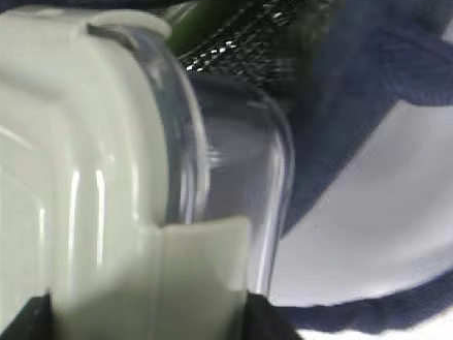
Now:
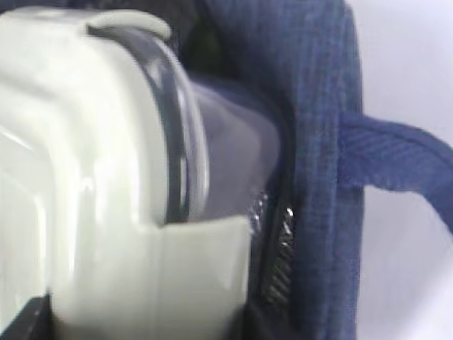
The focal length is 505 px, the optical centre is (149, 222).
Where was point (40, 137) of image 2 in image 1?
moved
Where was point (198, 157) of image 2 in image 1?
moved
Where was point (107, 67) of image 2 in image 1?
moved
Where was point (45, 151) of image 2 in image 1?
moved
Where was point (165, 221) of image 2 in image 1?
moved
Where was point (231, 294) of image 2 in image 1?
moved
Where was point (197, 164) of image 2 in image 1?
moved
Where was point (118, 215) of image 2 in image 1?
moved
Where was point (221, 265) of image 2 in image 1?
moved
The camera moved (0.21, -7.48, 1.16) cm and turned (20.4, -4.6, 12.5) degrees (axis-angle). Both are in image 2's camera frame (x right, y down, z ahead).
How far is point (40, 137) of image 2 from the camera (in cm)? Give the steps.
Same point in image 1: it moved, so can't triangulate
Estimated depth ≈ 10.5 cm
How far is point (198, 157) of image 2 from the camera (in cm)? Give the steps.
Same point in image 1: it moved, so can't triangulate
Estimated depth ≈ 9.5 cm
